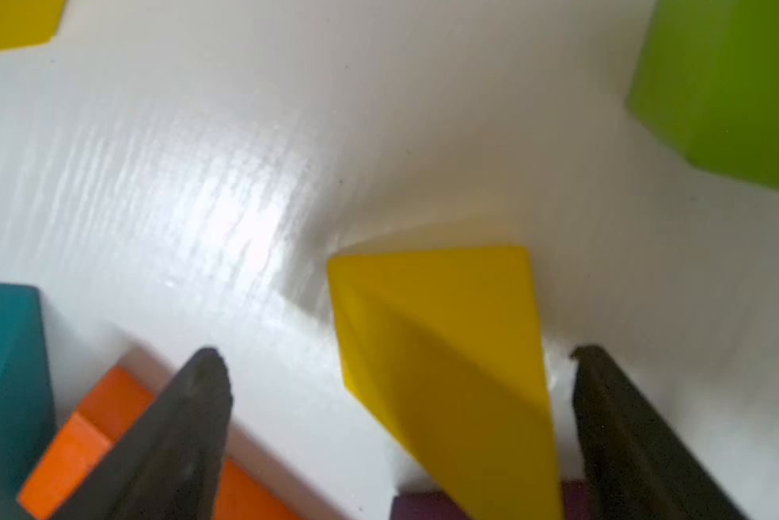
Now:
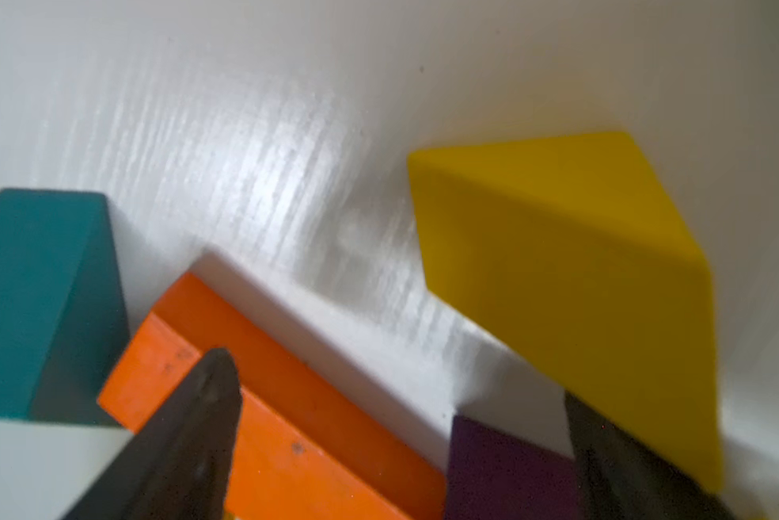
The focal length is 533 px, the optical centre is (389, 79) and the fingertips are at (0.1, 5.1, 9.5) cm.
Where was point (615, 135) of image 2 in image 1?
[513, 249]
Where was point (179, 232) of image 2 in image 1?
[109, 326]
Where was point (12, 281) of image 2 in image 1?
out of view
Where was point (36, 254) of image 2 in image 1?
out of view
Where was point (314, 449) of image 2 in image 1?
out of view
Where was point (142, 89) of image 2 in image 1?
[78, 187]
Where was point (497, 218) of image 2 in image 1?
[398, 331]
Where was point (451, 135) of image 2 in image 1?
[369, 241]
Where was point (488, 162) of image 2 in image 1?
[396, 273]
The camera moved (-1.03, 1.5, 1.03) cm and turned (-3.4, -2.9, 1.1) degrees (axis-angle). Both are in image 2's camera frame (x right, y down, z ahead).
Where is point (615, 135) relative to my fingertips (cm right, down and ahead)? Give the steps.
Same point in image 1: (513, 249)
Lens distortion: small, but non-square pixels can throw off triangulation
Depth by eye ≈ 9.6 cm
Right of the camera = (x − centre x) × depth / focal length = (615 − 389) × 9.6 / 533 = 4.1 cm
Down from the camera = (y − centre y) × depth / focal length = (135 − 79) × 9.6 / 533 = 1.0 cm
From the fingertips = (right, down, depth) − fingertips = (4.1, 1.0, 9.6) − (0.1, 5.1, 9.5) = (4.0, -4.1, 0.1) cm
Would the fingertips close on that exact spot? no
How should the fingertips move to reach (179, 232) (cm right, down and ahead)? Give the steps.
Same point in image 1: (109, 326)
Lens distortion: small, but non-square pixels can throw off triangulation
Depth by eye ≈ 11.7 cm
Right of the camera ≈ -4.6 cm
Down from the camera ≈ 3.1 cm
From the fingertips = (right, down, depth) − fingertips = (-4.6, 3.1, 11.7) − (0.1, 5.1, 9.5) = (-4.7, -2.0, 2.2) cm
Would the fingertips close on that exact spot? no
